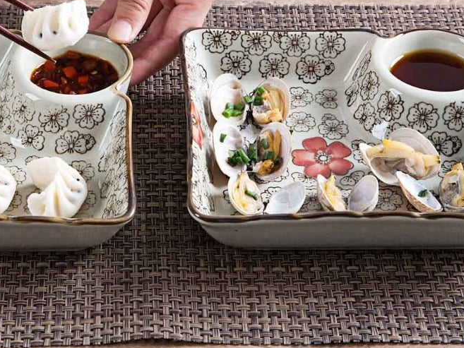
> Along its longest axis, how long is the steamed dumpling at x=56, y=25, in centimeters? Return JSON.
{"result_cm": 4.3}
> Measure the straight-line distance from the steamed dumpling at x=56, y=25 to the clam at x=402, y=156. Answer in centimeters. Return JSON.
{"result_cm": 23.1}
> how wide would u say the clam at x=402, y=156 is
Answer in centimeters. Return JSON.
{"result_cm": 4.8}
